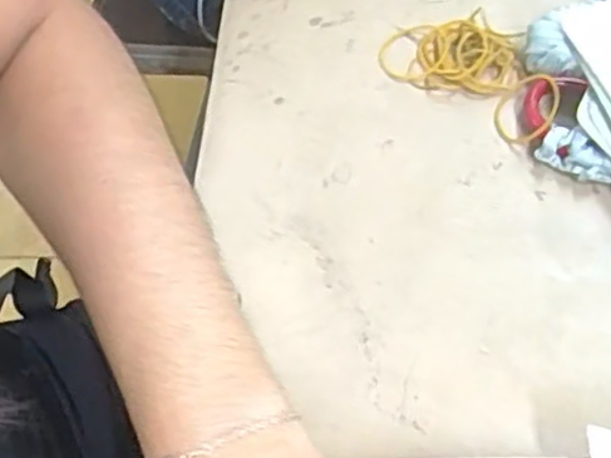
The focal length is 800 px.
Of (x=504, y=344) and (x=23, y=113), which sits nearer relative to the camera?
(x=23, y=113)

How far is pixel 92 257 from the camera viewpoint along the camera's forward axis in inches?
11.85

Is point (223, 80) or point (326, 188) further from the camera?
point (223, 80)

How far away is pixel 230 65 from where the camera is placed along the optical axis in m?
0.498

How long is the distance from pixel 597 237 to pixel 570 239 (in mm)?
14

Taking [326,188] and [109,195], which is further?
[326,188]

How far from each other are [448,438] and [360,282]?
0.089 m

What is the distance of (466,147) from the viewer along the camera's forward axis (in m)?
0.447

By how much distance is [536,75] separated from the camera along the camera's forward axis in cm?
45.5

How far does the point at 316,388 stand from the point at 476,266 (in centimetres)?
10.2

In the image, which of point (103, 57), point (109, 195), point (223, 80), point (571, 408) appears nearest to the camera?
point (109, 195)

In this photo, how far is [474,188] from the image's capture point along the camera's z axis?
43.7cm

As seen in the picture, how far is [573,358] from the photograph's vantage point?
0.386 metres

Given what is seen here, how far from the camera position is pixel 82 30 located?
1.104 feet

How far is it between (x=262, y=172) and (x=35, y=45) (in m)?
0.165

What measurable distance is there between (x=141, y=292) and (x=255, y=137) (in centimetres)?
19.8

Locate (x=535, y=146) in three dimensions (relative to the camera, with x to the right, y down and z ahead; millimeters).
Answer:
(127, -46, 434)

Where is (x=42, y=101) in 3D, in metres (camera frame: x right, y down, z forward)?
(-0.101, -0.050, 0.313)

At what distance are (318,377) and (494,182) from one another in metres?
0.145

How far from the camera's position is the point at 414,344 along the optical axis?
397 mm

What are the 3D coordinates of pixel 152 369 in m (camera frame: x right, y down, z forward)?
(-0.052, 0.047, 0.279)

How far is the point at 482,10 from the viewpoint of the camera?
0.488m

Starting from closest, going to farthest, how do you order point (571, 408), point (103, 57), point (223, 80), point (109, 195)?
point (109, 195) < point (103, 57) < point (571, 408) < point (223, 80)
